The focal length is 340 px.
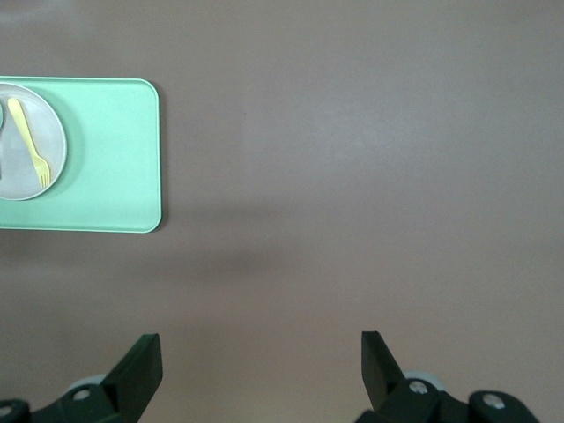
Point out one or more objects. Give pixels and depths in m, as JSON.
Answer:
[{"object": "tray", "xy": [106, 176], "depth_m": 0.604}, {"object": "fork", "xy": [28, 141], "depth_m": 0.595}, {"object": "plate", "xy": [53, 132], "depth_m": 0.593}]

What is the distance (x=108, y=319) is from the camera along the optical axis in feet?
2.117

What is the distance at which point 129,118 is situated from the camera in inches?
23.18

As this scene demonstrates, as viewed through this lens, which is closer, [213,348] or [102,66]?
[102,66]

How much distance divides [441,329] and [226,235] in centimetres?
43.0

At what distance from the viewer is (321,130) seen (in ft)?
1.913

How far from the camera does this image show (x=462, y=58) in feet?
1.831

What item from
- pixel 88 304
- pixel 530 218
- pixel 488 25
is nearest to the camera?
pixel 488 25

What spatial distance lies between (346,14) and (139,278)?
58.6cm

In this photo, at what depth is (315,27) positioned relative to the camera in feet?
1.836

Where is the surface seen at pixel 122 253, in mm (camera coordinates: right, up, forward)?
(-297, -75, 626)

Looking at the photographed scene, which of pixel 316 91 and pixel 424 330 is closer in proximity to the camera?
pixel 316 91

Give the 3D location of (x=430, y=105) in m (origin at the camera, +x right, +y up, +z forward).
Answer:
(0.246, 0.181, 0.570)

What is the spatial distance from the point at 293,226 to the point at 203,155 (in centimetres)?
20.2

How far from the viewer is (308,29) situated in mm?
560

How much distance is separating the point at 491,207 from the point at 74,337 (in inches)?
31.84

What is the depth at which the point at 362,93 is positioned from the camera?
572 millimetres

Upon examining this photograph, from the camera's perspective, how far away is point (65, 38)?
57.5cm
